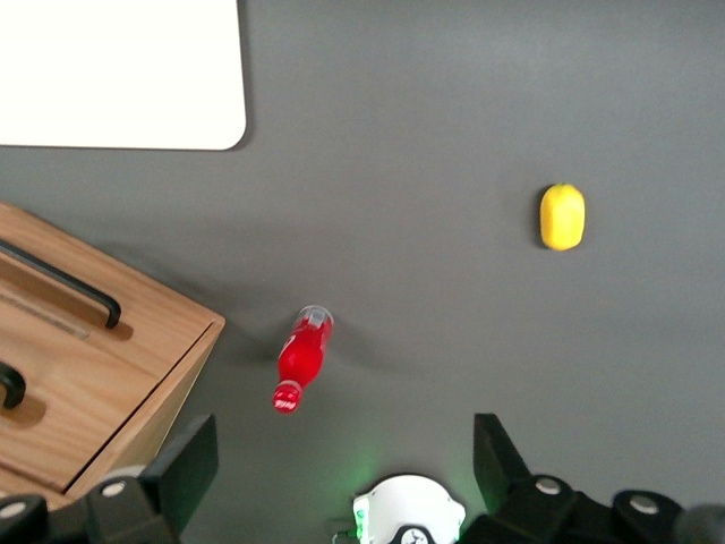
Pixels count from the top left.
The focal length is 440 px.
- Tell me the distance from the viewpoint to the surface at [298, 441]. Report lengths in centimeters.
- From the lens, the surface at [298, 441] is about 70.8 cm away.
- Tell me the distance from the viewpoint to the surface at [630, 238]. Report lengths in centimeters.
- From the lens, the surface at [630, 238] is about 56.5 cm away.
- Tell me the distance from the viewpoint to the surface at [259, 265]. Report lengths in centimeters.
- From the lens, the surface at [259, 265] is about 60.0 cm away.
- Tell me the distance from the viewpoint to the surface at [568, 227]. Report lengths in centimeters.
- From the lens, the surface at [568, 227] is about 51.5 cm away.
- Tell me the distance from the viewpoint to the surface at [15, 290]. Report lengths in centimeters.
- From the lens, the surface at [15, 290] is about 46.3 cm away.
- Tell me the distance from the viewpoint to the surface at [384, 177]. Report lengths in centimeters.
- From the lens, the surface at [384, 177] is about 55.0 cm away.
